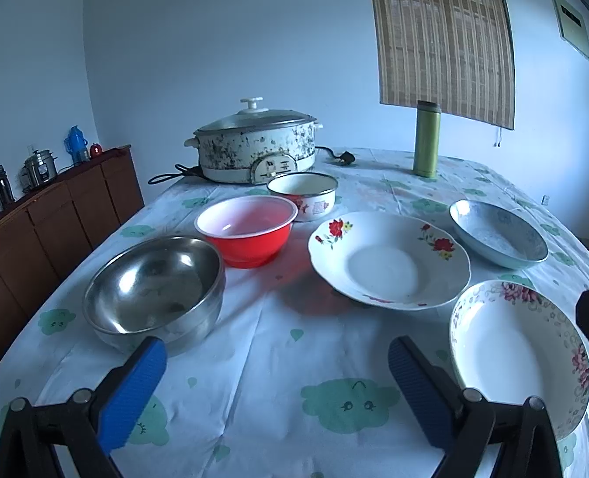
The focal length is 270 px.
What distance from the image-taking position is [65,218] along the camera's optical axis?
1.398 meters

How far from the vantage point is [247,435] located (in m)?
0.135

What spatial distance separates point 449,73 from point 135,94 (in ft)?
8.320

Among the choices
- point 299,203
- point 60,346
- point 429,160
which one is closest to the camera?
point 60,346

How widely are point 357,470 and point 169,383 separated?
0.148 m

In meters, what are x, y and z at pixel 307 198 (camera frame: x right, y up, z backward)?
(0.018, 0.054, -0.354)

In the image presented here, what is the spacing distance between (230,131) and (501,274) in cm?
50.3

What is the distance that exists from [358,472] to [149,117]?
2.526 metres

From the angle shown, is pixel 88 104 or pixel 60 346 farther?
pixel 88 104

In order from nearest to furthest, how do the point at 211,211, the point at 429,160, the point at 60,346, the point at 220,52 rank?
the point at 60,346, the point at 211,211, the point at 429,160, the point at 220,52

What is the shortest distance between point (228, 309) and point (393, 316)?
0.152 m

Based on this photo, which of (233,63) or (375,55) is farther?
(233,63)

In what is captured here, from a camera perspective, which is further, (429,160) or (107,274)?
(429,160)

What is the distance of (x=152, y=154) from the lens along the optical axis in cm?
210.2

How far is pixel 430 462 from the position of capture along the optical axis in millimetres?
106

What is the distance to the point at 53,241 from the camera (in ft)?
4.251

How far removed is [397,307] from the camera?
7.78 inches

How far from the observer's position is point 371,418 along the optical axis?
142 millimetres

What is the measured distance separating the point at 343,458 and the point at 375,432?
0.092 ft

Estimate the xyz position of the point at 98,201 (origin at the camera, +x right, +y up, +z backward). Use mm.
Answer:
(-1581, 350, -1735)

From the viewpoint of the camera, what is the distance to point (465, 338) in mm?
184

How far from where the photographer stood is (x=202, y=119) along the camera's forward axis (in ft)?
6.236

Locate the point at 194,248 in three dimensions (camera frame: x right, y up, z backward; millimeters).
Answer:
(-92, -8, -234)
